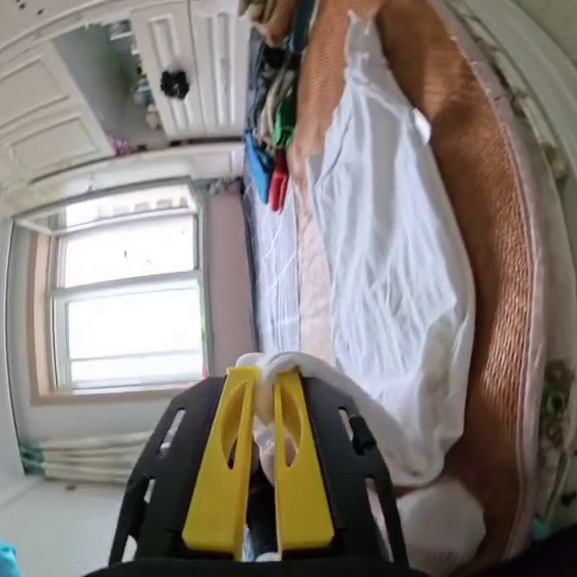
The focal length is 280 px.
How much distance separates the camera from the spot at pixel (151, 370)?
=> That's 2.34 metres.
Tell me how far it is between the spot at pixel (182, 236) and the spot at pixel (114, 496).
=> About 2.31 metres apart.
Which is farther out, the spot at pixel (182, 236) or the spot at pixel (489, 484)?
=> The spot at pixel (182, 236) is farther.
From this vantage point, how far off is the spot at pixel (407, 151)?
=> It's about 0.23 metres away.
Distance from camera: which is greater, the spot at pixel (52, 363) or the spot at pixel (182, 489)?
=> The spot at pixel (52, 363) is the farther one.
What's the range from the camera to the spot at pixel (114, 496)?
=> Maybe 1.48 metres.
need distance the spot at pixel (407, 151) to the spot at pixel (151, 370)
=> Somewhere around 2.64 metres.
